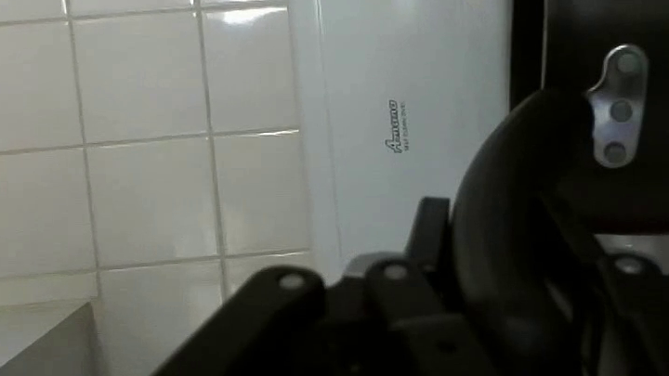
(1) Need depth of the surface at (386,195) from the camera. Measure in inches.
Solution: 20.2 in
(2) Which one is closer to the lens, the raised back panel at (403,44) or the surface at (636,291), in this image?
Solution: the surface at (636,291)
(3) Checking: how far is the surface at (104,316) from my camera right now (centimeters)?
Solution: 64.6 cm
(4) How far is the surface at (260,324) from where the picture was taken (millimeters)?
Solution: 110 mm
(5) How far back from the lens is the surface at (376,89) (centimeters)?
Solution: 50.5 cm
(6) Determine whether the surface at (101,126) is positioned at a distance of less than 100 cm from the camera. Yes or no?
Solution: yes
